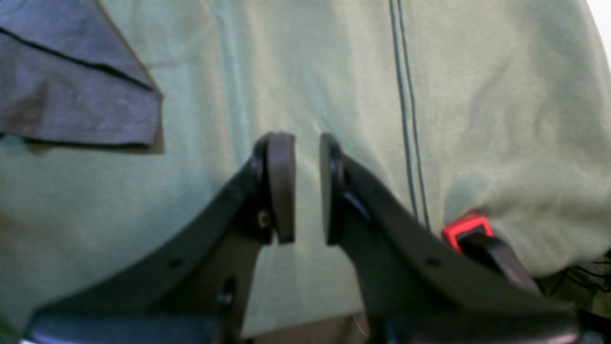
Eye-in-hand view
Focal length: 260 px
Prompt: Is the spot at (113, 284) nearer the camera than the spot at (578, 25) is?
Response: Yes

Prompt: How long would a straight line from the spot at (78, 272) to the spot at (113, 284) be (cm)? Use a full sentence.
Response: The 3D distance between the spot at (78, 272) and the spot at (113, 284) comes to 14.8 cm.

Prompt: Range to the spot at (184, 180) (cm)? Use a full sentence.
Response: Measured from the camera, the spot at (184, 180) is 16.7 cm away.

Prompt: Going by depth from the camera, is the spot at (78, 272) the nearer one relative to the spot at (595, 214)?
Response: Yes

Prompt: depth from camera for the spot at (319, 238)
Measure in cm. Use a full sentence.
Response: Along the camera's viewing axis, the spot at (319, 238) is 17.4 cm out.

Prompt: Give an estimate of the distance between the spot at (473, 26) and the spot at (578, 25). Measure in cm. Use a full sentence.
Response: The Euclidean distance from the spot at (473, 26) to the spot at (578, 25) measures 8.0 cm.

Prompt: I'd like the distance from the camera to the spot at (473, 26). Measure in cm. Use a full sentence.
Response: The picture puts the spot at (473, 26) at a depth of 19.8 cm.

Prompt: What's the length of the vector from the spot at (319, 238) to the spot at (595, 214) (cm)? Use a full sentence.
Response: The distance from the spot at (319, 238) to the spot at (595, 214) is 20.6 cm.

